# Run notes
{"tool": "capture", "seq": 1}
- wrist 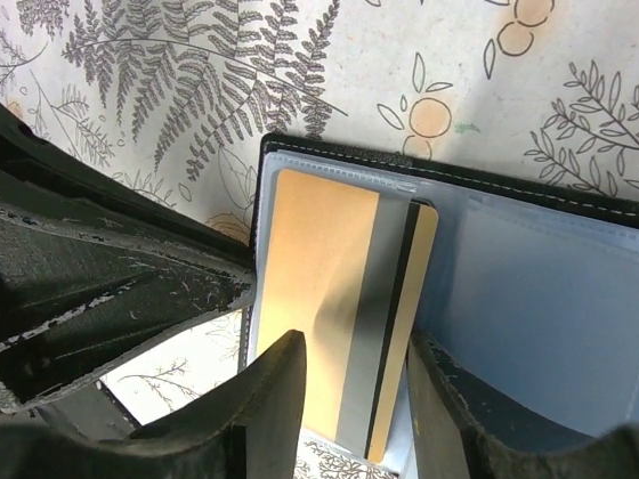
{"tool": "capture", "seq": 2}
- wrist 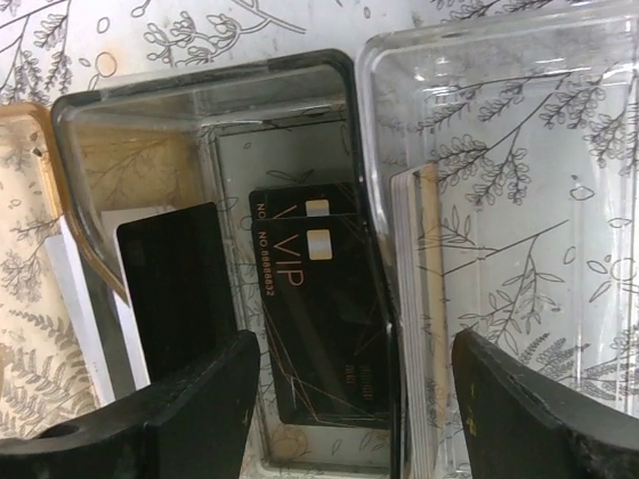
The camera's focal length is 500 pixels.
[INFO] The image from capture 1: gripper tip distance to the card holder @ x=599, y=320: 67 mm
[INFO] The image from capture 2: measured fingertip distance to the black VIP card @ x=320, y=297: 41 mm
